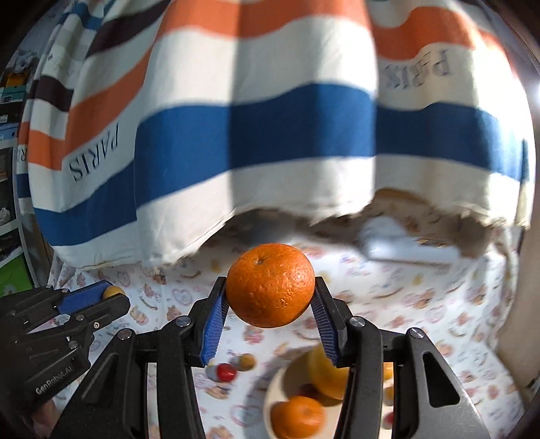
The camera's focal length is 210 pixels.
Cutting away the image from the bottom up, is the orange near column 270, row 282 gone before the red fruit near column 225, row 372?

No

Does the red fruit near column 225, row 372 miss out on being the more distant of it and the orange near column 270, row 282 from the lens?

No

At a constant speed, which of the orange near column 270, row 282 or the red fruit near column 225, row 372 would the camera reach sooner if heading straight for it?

The orange

